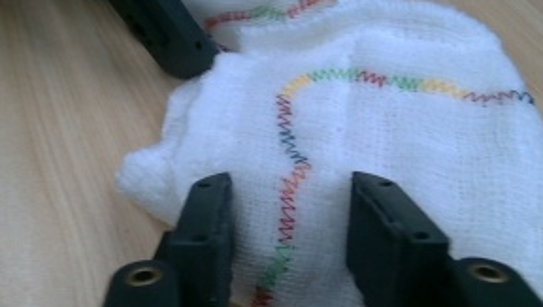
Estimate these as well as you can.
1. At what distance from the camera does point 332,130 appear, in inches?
4.4 in.
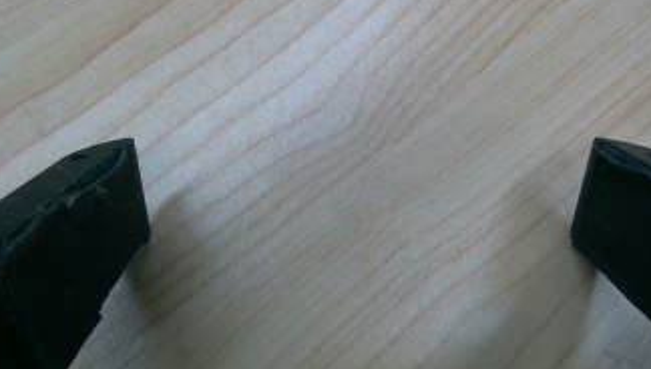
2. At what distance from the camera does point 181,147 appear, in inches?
4.1 in.
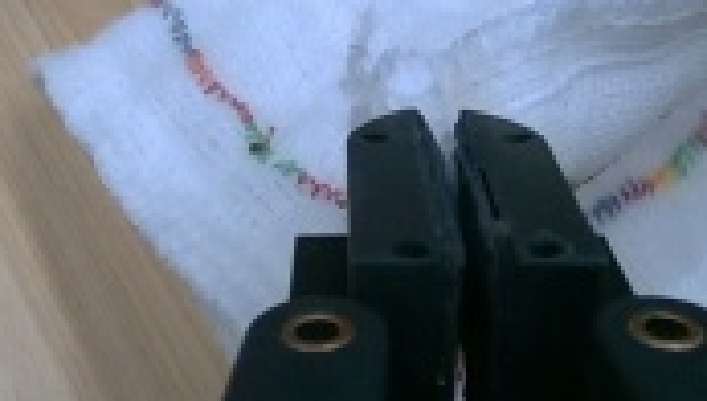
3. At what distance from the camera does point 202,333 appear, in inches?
6.5 in.
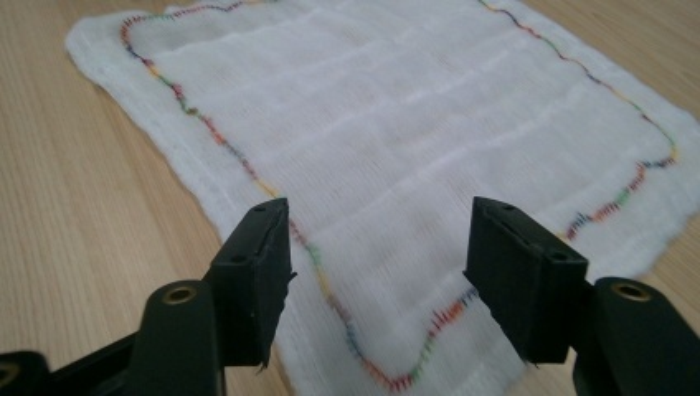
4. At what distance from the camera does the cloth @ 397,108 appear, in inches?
7.9 in.
